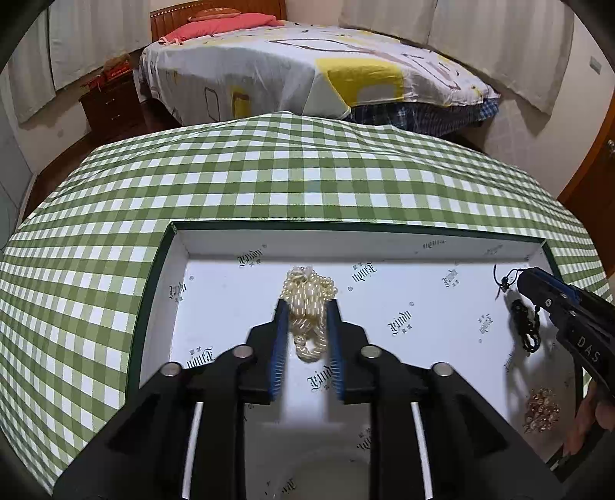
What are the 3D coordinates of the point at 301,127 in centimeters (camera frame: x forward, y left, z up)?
(27.8, 0.9, 15.7)

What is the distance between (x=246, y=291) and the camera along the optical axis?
145mm

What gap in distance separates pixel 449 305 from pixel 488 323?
1.66 inches

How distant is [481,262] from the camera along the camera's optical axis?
0.167 m

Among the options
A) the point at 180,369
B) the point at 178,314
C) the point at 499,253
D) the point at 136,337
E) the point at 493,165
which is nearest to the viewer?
the point at 180,369

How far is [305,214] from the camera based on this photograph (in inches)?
7.39

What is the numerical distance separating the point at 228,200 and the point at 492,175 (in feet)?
1.324

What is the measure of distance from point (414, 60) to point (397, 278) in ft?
2.758

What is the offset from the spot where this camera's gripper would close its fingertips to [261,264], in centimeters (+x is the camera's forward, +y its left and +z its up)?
(2.5, 3.1, 2.4)

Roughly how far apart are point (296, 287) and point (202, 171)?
16.0cm

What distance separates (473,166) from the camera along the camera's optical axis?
0.301 metres

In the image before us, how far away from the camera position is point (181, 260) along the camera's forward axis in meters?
0.143

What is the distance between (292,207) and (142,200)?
149mm

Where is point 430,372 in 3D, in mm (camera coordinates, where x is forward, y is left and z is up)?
(63, -40, -41)

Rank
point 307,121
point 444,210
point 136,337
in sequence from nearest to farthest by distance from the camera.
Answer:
point 136,337
point 444,210
point 307,121

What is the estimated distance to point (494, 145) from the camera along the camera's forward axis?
1097 millimetres

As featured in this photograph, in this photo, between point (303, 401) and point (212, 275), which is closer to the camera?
point (303, 401)

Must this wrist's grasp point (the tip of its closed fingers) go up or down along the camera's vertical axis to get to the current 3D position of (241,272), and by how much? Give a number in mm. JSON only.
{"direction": "up", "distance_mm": 19}

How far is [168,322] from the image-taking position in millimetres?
121

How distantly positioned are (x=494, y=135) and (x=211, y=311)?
175.5 cm

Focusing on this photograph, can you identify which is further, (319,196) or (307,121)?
(307,121)

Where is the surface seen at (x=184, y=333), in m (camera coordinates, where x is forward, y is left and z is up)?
(0.126, 0.076, -0.052)

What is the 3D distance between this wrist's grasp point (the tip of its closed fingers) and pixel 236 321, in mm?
44

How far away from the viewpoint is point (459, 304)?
0.481 ft

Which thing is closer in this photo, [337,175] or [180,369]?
[180,369]

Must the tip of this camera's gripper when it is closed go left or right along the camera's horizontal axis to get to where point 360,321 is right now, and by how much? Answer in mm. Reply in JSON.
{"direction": "right", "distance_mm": 32}

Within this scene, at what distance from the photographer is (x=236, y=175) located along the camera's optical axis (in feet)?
0.678
